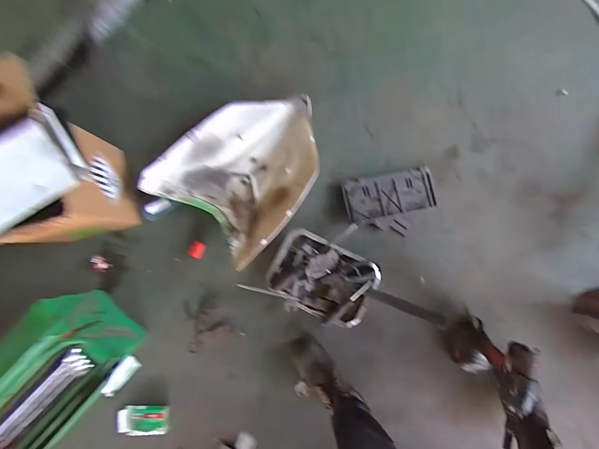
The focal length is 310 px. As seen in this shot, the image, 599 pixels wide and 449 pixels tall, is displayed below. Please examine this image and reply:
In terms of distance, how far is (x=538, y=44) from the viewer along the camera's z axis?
96.9 cm

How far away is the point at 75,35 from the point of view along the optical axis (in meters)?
0.99

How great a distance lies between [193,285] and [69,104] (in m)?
0.71

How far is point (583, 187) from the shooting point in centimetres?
97.4

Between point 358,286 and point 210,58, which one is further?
point 210,58

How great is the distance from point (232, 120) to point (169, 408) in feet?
2.84

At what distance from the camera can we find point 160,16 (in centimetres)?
94.0

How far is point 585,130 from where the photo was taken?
0.97 m

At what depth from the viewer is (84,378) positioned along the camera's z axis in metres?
0.72

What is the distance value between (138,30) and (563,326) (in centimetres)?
157.7

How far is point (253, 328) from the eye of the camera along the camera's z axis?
95.6 centimetres

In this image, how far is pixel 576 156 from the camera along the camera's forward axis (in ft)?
3.17

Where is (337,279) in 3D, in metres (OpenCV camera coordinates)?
(0.112, 0.158, 0.890)

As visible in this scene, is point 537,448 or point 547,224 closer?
point 537,448

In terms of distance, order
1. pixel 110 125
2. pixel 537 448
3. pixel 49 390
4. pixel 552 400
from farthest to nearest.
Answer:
1. pixel 110 125
2. pixel 552 400
3. pixel 537 448
4. pixel 49 390

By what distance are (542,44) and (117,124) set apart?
58.54 inches

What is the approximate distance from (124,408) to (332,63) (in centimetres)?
118.1

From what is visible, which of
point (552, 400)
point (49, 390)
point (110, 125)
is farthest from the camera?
point (110, 125)

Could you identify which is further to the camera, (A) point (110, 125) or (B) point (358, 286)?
(A) point (110, 125)

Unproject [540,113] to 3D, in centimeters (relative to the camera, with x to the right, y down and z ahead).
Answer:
(75.1, -34.7, 95.7)

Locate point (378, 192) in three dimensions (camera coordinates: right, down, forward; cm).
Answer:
(24.3, -9.7, 94.0)

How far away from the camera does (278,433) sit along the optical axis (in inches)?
37.85

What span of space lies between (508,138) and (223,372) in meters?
1.13
